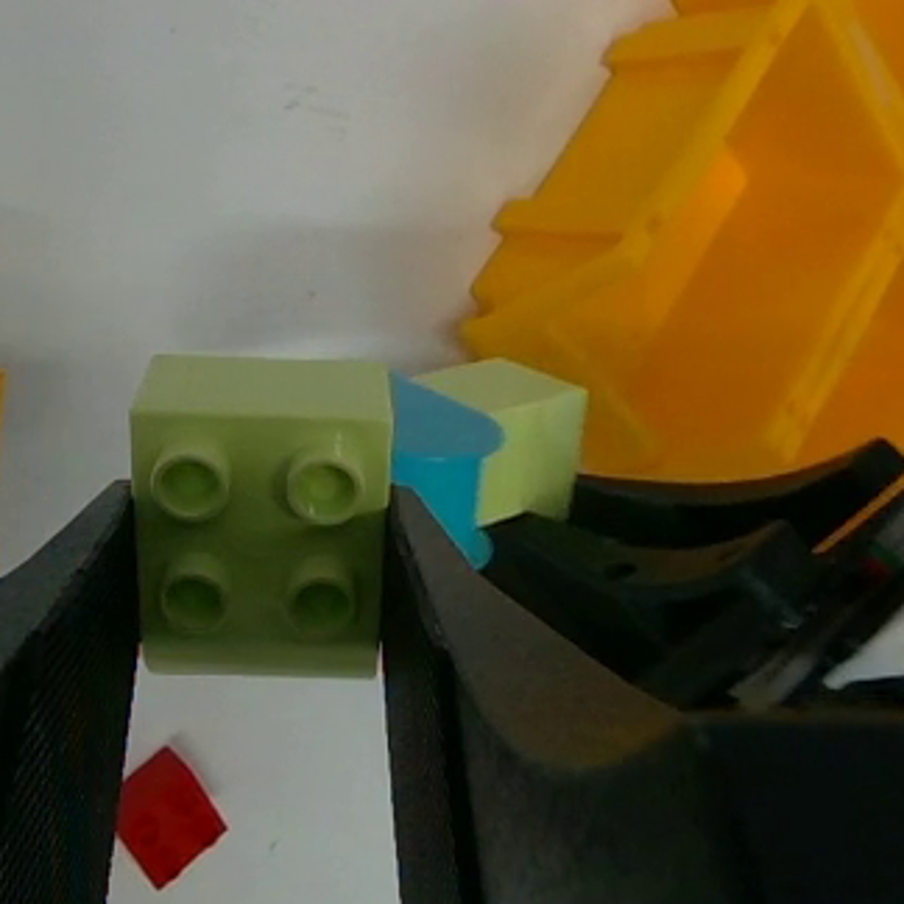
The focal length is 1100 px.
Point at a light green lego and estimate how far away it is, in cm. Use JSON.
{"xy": [258, 453], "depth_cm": 12.9}
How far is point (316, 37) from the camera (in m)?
0.378
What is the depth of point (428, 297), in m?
0.419
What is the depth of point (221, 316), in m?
0.374
